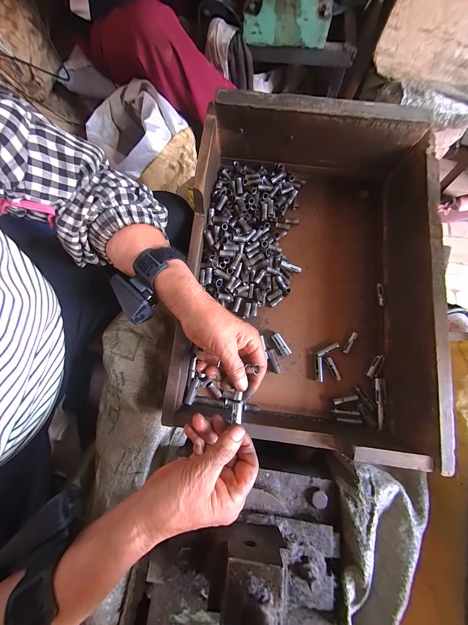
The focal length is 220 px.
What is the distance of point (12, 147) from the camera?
19.3 centimetres

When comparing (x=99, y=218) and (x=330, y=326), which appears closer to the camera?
(x=99, y=218)

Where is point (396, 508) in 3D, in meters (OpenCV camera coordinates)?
(0.198, 0.239, 0.264)

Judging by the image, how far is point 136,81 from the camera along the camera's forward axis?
621 mm

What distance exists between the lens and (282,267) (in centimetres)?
35.0

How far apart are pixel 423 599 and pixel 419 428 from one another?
355 millimetres

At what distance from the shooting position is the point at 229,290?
0.337 m

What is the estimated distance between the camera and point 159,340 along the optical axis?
1.146ft

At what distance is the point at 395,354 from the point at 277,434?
0.208 metres

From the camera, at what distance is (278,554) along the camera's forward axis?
8.17 inches

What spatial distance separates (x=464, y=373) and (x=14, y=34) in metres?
1.382

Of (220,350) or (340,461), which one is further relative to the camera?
(340,461)

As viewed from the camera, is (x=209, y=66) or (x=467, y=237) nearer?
(x=209, y=66)

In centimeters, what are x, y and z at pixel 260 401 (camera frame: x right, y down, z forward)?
(4.1, 13.5, 32.9)

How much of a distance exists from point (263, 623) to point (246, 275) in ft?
1.153

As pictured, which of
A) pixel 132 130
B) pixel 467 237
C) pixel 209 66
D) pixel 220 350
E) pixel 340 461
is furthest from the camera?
pixel 467 237

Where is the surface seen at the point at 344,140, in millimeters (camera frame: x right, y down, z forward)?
(168, -262, 330)

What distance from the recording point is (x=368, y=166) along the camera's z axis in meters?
0.364

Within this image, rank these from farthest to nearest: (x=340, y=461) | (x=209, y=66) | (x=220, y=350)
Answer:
(x=209, y=66) > (x=340, y=461) > (x=220, y=350)

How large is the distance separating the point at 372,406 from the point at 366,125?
40.1 centimetres

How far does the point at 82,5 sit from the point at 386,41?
772 millimetres

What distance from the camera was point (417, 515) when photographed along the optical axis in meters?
0.261

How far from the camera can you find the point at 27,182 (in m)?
0.213
